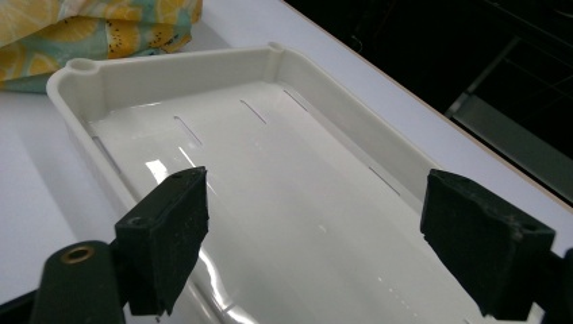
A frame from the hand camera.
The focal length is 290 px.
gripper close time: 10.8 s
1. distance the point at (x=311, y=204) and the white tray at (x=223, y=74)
about 13.8 cm
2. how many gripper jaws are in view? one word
Two
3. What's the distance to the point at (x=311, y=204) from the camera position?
about 21.1 cm
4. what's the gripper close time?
The gripper close time is 10.8 s.
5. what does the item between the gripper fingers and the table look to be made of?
It looks like smooth, glossy plastic.
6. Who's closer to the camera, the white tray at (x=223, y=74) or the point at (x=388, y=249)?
the point at (x=388, y=249)
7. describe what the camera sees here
Two black gripper fingers are over an empty white tray on a white table, with a yellow and teal fruit-print cloth at the top left.
